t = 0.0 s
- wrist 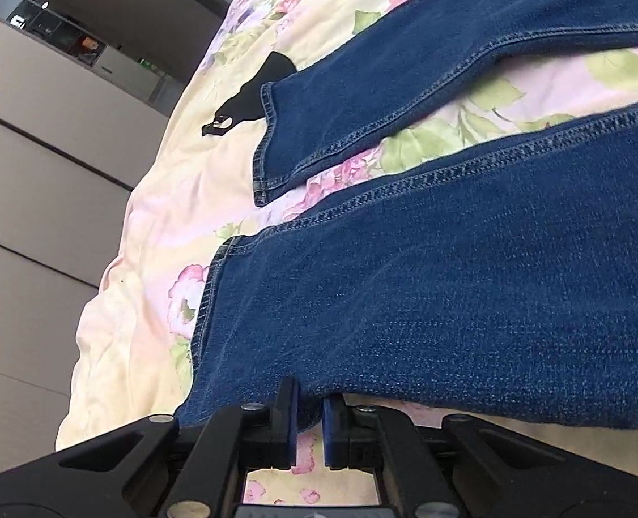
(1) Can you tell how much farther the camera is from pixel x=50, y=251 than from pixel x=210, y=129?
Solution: Just about 80.4 cm.
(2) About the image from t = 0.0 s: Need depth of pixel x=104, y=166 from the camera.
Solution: Estimated at 152.1 cm.
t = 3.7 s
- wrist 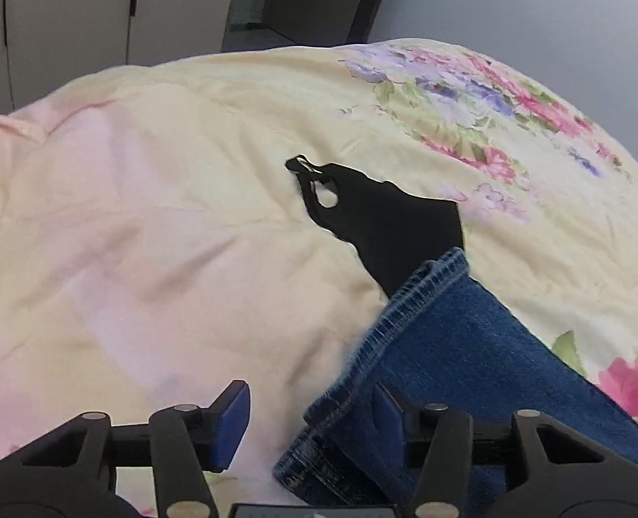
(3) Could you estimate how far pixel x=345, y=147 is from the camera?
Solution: It's roughly 34.5 cm from the lens.
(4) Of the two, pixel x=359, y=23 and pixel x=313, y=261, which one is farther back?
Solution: Pixel x=359, y=23 is further.
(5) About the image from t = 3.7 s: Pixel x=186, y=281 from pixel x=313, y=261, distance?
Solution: About 7.9 cm.
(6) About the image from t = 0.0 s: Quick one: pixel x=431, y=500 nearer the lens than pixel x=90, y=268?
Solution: yes
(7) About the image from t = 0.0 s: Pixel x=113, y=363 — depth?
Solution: Its depth is about 40.9 cm.
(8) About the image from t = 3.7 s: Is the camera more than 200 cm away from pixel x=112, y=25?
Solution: no
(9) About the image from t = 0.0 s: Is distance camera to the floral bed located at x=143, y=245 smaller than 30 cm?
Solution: no
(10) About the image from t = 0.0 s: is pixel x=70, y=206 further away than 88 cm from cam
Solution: yes
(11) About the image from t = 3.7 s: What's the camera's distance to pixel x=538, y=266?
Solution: It's roughly 33.5 cm from the lens.
